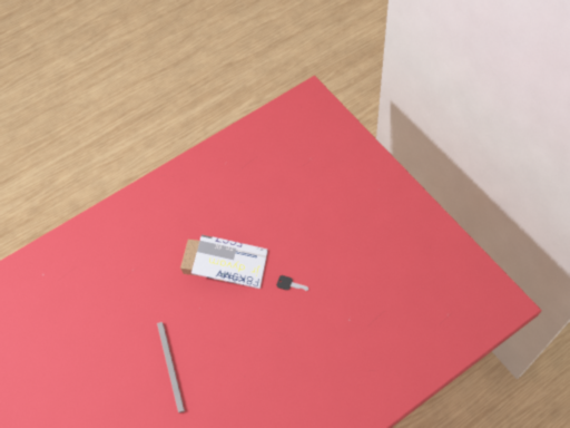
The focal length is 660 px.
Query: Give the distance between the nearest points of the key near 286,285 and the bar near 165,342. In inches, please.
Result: ~8.1 inches.
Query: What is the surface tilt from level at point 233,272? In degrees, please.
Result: ~13 deg.
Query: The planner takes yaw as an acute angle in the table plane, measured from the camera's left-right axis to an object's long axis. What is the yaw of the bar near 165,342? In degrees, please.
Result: ~72 deg.
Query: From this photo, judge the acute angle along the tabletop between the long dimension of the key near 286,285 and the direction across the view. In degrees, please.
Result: ~19 deg.
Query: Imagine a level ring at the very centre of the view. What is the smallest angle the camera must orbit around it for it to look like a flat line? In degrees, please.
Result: ~61 deg.
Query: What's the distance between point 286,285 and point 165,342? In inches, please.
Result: ~9.0 inches.
